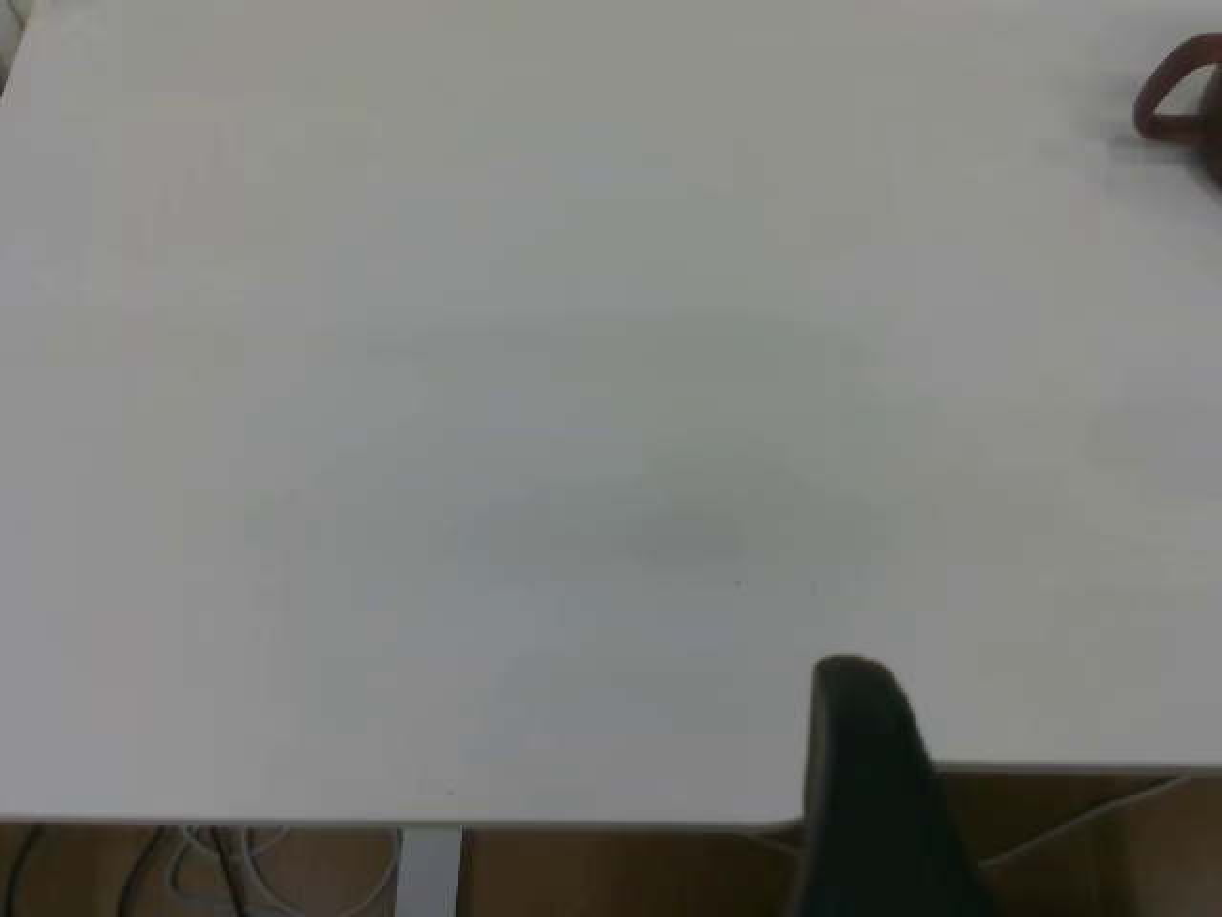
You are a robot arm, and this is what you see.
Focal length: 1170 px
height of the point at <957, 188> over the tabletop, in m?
0.000 m.
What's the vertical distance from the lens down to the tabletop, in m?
0.465 m.
